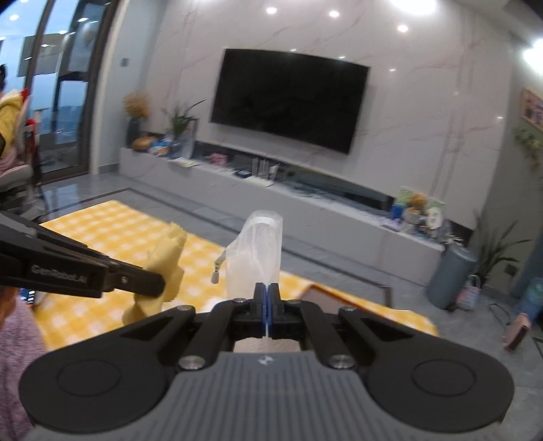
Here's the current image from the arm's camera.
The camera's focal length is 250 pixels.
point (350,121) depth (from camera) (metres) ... 1.606
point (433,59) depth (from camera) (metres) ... 1.280
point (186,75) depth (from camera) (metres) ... 2.067
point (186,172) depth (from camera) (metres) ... 2.065
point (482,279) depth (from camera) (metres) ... 1.386
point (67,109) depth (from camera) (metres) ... 1.836
